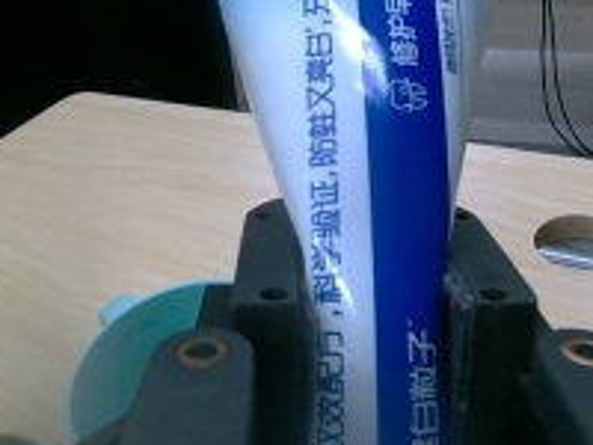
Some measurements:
Which is further off, the point at (149, 111) or the point at (312, 51)?
The point at (149, 111)
As seen in the photo, which lies farther from the camera: the point at (443, 102) or the point at (105, 140)?
The point at (105, 140)
Give the depth of the point at (87, 152) relative to the camera. Give it in inches.
23.2 inches
For this image, determine the depth of the point at (363, 87). Give it in inches.
3.2 inches
